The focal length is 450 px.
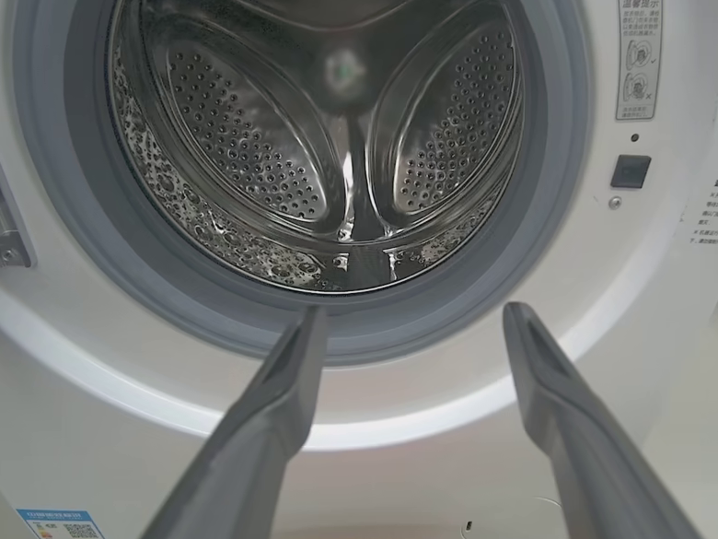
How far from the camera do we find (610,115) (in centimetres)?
25.6

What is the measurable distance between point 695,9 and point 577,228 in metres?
0.141

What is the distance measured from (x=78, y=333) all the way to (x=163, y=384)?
7.2 cm

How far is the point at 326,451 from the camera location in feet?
1.341

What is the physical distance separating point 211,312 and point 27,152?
15.0cm

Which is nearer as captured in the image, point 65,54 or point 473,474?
point 65,54

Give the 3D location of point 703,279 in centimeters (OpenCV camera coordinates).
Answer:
(24.8, 0.8, 29.6)

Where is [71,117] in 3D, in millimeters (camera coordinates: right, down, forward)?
(-169, -89, 279)

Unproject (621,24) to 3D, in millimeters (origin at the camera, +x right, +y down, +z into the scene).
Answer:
(144, -135, 230)

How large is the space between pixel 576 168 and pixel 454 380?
0.624 feet

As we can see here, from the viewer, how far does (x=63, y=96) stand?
0.882 ft

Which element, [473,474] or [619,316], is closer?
[619,316]

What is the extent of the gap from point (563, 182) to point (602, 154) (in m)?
0.029

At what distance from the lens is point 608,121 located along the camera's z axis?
258mm

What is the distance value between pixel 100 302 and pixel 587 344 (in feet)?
1.190

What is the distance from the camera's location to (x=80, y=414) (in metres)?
0.381

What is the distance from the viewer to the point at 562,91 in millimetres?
245

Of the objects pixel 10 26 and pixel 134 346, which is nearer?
pixel 10 26

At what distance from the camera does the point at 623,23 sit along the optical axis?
23.0cm

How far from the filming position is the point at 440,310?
34.4 centimetres

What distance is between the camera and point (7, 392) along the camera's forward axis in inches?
14.66
